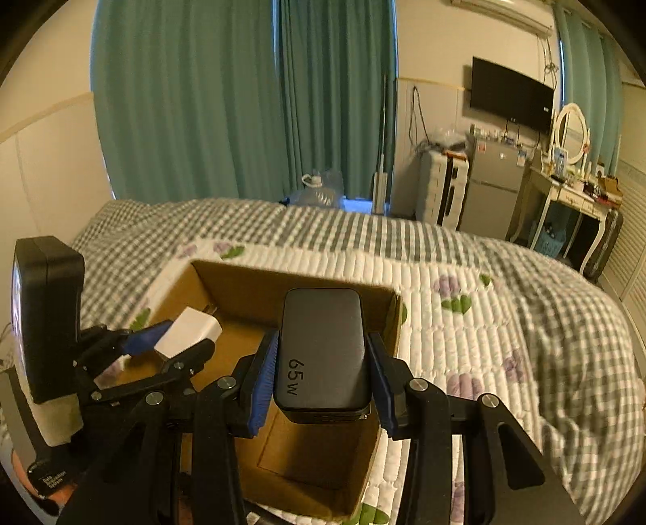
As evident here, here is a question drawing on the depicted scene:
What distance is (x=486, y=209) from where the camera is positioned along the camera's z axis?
4.610ft

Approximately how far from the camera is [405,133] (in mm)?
1657

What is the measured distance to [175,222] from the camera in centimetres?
47.0

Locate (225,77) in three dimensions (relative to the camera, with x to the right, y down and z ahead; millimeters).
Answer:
(-566, -1120, 1033)

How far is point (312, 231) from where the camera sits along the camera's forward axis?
0.451 metres

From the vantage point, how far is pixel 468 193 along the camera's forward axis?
138.7 centimetres

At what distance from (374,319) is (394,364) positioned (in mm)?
152

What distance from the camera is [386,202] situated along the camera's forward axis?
208.0 cm

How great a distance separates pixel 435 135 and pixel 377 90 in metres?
0.585

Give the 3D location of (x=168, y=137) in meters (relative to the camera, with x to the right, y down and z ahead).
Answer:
(-0.729, -0.628, 0.882)

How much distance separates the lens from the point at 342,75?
5.038 feet

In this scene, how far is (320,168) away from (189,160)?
126.2cm

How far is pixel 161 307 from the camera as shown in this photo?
0.678 ft

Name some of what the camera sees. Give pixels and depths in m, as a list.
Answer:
- black charger (323, 343): 0.108 m

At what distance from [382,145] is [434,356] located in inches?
76.83

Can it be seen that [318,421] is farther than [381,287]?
No

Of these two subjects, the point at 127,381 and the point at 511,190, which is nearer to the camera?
the point at 127,381

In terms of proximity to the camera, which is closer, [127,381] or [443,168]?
[127,381]
